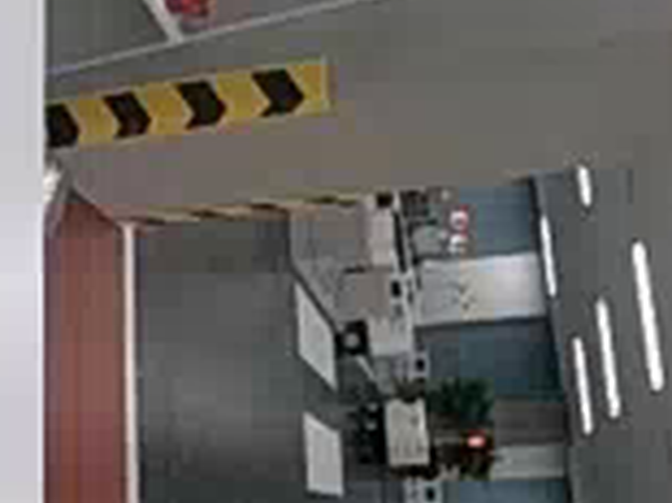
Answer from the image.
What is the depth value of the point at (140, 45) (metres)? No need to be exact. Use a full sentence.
The point at (140, 45) appears at a camera distance of 2.28 metres.
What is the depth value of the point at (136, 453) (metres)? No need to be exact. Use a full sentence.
The point at (136, 453) appears at a camera distance of 3.12 metres.
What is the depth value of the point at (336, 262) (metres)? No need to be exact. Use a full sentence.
The point at (336, 262) appears at a camera distance of 7.39 metres.
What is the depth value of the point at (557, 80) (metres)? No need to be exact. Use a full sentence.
The point at (557, 80) appears at a camera distance of 2.31 metres.
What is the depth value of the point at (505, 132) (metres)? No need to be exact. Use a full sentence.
The point at (505, 132) appears at a camera distance of 2.58 metres.
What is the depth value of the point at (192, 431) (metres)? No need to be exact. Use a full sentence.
The point at (192, 431) appears at a camera distance of 3.85 metres.
